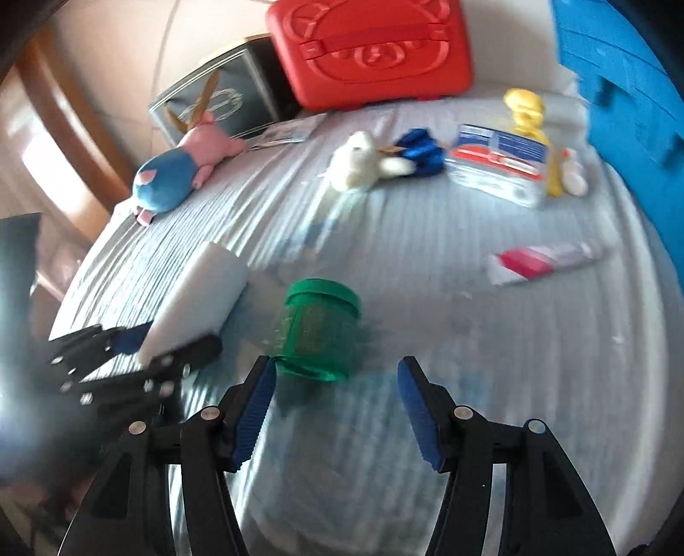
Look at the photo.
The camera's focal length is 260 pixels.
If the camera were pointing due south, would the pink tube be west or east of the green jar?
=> west
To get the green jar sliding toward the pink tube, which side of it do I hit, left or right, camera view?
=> left
